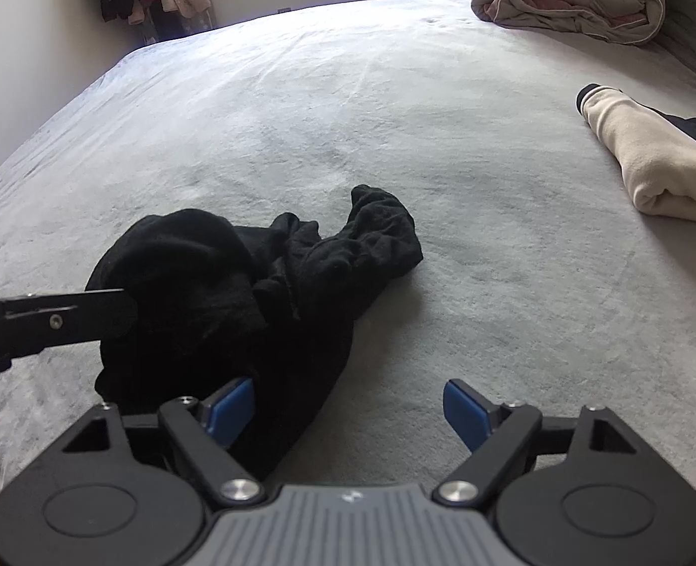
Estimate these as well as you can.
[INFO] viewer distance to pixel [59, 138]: 697 mm
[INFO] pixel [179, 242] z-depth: 137 mm
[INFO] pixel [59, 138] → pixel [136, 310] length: 956 mm
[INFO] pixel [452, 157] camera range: 307 mm
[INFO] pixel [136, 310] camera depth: 130 mm
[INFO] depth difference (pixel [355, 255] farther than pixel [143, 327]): 47 mm
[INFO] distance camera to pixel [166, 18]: 1785 mm
